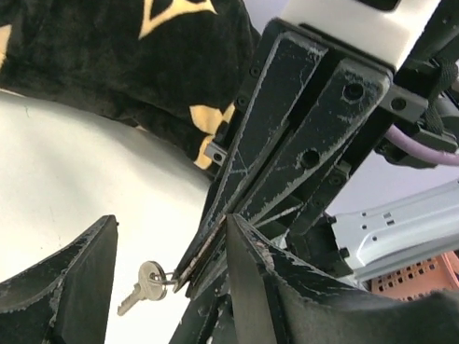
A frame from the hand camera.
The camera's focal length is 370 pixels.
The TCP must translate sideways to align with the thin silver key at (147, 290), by 11 millimeters to the left.
